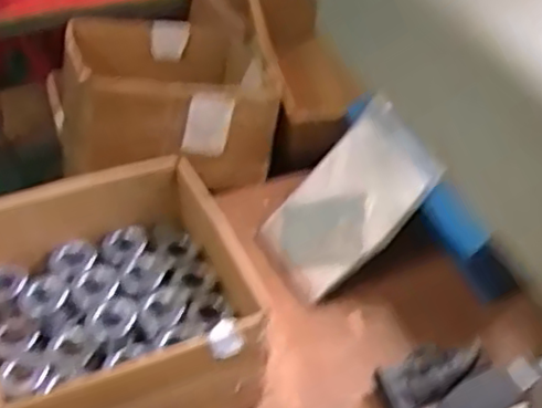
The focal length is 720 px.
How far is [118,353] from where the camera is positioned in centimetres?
92.5

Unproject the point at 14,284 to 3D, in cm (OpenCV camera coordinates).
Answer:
(-33.5, 10.6, 97.3)

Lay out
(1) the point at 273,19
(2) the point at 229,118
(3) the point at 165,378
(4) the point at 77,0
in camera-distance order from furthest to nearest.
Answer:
(4) the point at 77,0 → (1) the point at 273,19 → (2) the point at 229,118 → (3) the point at 165,378

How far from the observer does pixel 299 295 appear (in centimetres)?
106.5

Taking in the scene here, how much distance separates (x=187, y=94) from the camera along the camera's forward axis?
1145 mm

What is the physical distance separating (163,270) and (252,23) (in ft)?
1.985

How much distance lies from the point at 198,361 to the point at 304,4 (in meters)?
0.828

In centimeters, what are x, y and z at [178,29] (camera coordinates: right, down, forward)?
(-17.8, -33.8, 141.8)

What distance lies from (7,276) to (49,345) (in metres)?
0.112

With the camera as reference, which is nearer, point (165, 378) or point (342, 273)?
point (165, 378)

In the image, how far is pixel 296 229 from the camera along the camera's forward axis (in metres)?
1.112

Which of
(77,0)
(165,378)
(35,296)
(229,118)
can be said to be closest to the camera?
(165,378)

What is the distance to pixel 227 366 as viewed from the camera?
2.682 ft

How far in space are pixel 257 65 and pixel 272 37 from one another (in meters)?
0.165

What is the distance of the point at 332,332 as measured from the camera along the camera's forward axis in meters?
1.034

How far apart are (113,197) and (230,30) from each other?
561 mm

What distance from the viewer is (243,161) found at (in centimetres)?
123.5

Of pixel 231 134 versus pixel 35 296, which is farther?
pixel 231 134

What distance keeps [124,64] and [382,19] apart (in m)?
1.354

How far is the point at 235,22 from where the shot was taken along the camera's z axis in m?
1.455

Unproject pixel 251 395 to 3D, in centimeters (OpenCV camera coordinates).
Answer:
(-2.4, 23.5, 88.7)

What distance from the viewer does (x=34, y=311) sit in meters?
0.954

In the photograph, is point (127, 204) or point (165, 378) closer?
point (165, 378)
